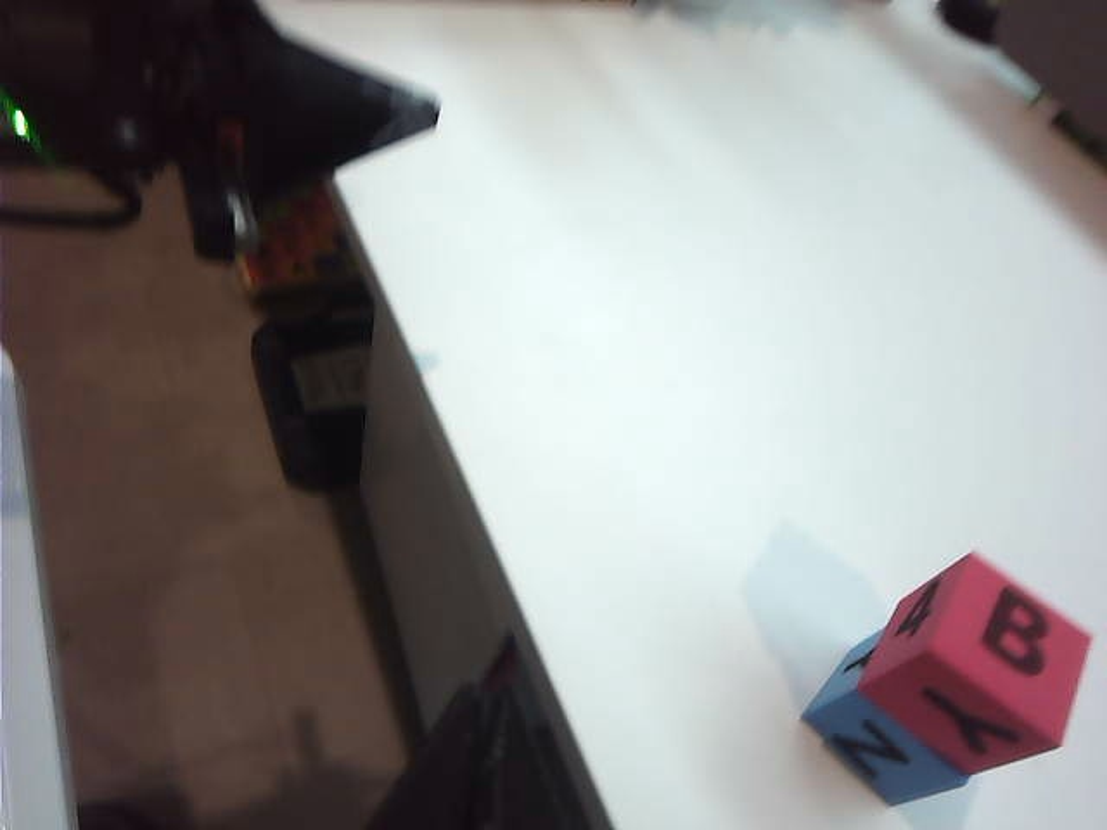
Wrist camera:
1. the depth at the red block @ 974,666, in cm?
26 cm or so.
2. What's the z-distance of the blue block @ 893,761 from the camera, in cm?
Roughly 31 cm from the viewpoint.
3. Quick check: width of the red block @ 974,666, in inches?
Looks like 3 in.
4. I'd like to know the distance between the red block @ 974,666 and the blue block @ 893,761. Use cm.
Around 7 cm.
